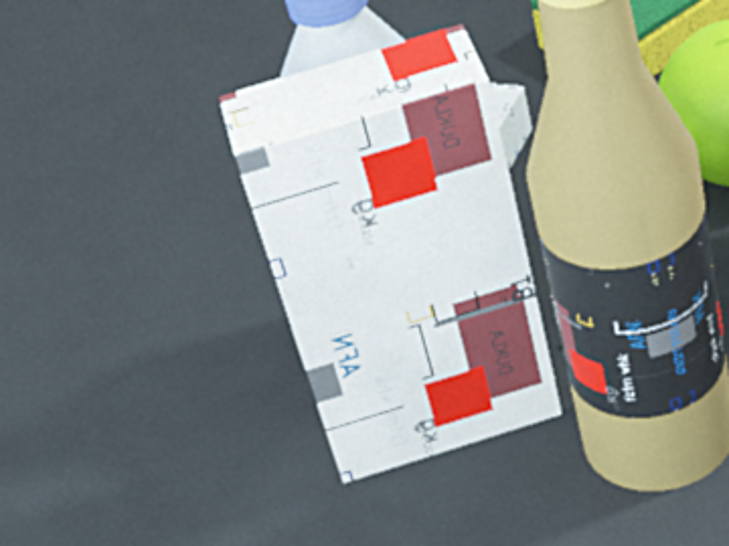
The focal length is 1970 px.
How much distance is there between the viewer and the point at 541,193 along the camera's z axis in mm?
676

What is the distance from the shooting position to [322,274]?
722 millimetres

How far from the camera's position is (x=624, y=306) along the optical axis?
689mm

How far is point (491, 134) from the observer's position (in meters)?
0.699

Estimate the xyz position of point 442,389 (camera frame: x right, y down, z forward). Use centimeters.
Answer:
(3.0, 4.5, 77.0)

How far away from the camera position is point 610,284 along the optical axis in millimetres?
683

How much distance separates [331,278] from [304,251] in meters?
0.017

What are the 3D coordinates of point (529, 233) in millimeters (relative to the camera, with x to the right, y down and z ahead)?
(74, -18, 881)

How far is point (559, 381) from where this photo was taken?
0.807m

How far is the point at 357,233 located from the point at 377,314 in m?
0.040

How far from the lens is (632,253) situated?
0.673 m

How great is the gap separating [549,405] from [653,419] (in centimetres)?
7.0

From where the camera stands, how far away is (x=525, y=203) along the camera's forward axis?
89.8 cm

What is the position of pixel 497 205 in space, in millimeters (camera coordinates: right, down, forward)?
(48, -25, 719)

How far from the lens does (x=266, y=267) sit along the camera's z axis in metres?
0.903
